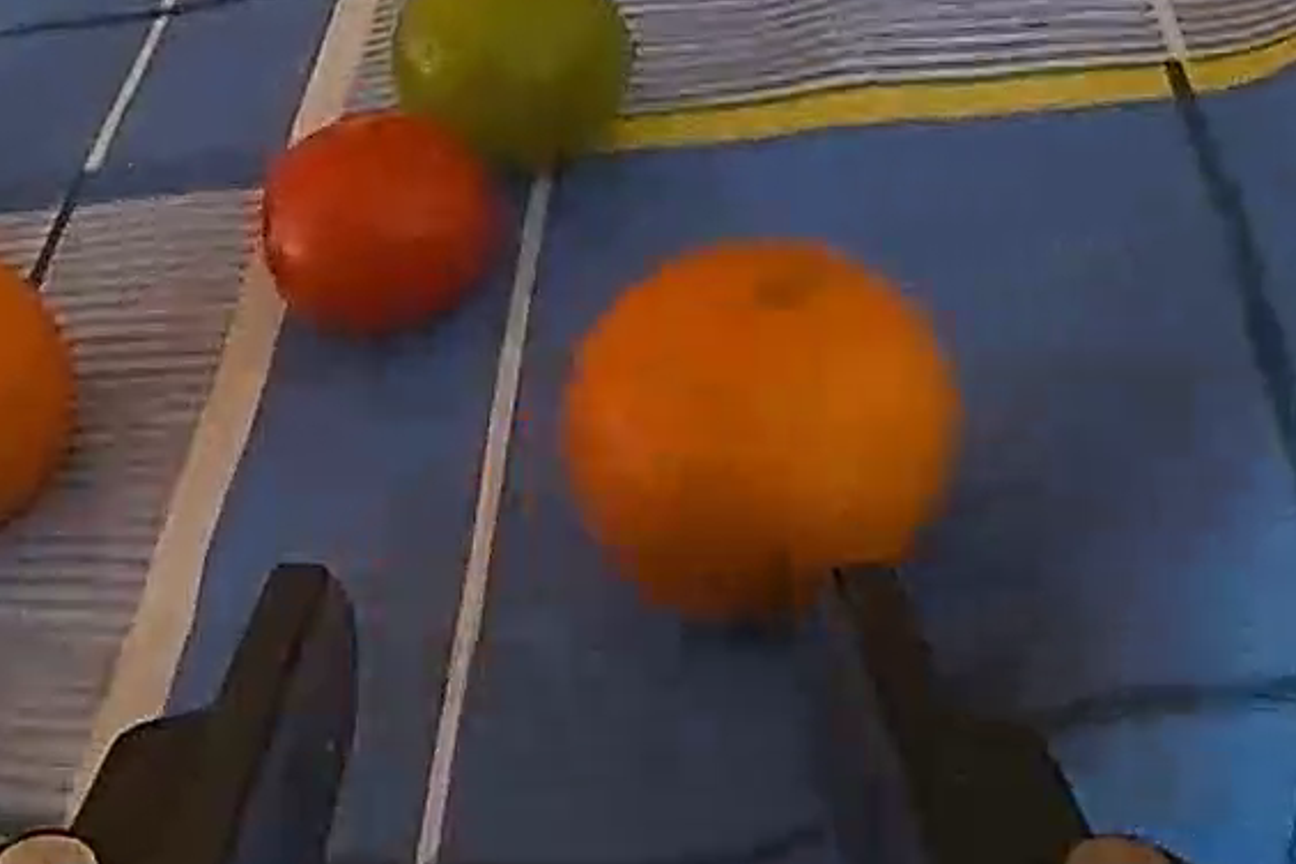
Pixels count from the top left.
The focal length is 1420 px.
- Which way, up or down in the image, would the red tomato at (x=382, y=221) have to slide to end up at the green fruit at (x=511, y=44)?
= up
- Camera stays still; the red tomato at (x=382, y=221) moves. Right or left to be horizontally centred?
= right
- For grasp planning: is the width of the red tomato at (x=382, y=221) less than 2 in? Yes or no?
= yes
